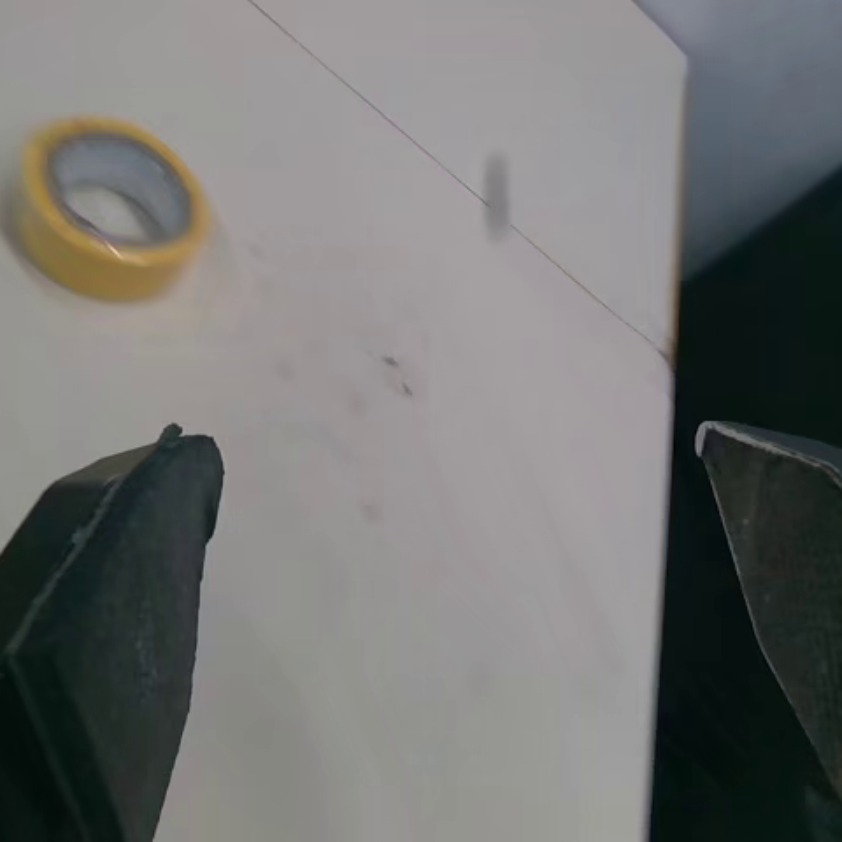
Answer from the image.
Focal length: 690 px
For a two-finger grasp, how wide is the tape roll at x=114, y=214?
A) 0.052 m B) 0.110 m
A
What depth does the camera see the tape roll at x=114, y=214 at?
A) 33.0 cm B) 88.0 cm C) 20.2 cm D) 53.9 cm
C
